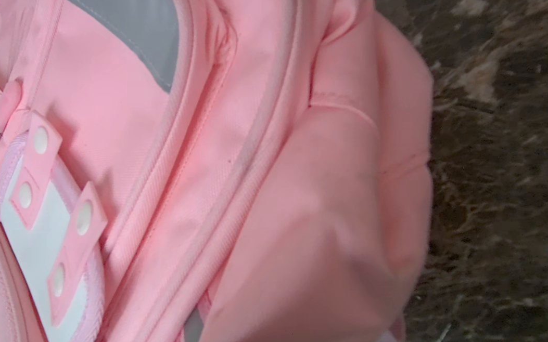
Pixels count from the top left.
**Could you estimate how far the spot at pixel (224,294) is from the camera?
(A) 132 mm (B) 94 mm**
(B)

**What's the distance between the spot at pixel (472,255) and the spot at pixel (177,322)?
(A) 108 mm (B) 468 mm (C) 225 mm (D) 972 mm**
(A)

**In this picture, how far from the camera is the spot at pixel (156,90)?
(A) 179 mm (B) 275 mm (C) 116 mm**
(C)

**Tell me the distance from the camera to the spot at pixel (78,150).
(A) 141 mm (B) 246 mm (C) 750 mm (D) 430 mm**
(A)

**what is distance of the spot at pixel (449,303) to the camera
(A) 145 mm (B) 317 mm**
(A)

